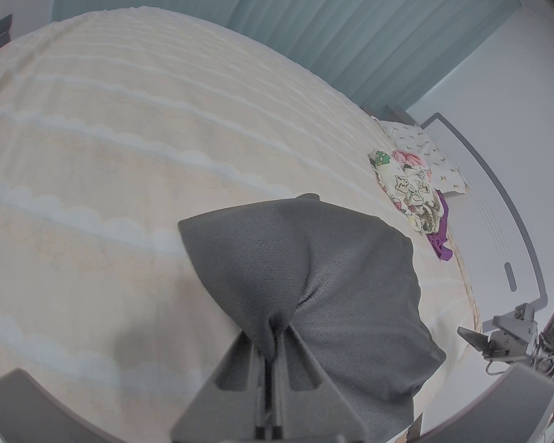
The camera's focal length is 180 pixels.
Input: how far past the point at [137, 165] is the point at [341, 182], depth-wise
Output: Around 15.5 centimeters.
Input: Measure the point at [137, 165] to the point at [341, 182], straight line.
Output: Around 25.1 centimeters.
Input: Give the depth of the point at [217, 114] relative to the camera.
Output: Around 18.5 centimeters.
Input: distance from camera to the point at [220, 159]?
Output: Around 15.2 centimeters.
